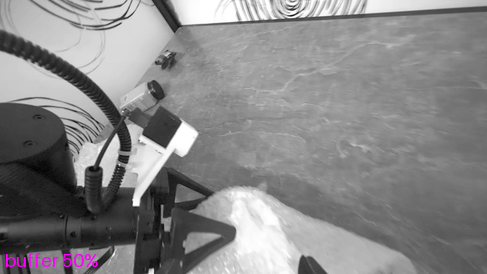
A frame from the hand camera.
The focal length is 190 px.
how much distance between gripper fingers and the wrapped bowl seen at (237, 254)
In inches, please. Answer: around 4.0 in
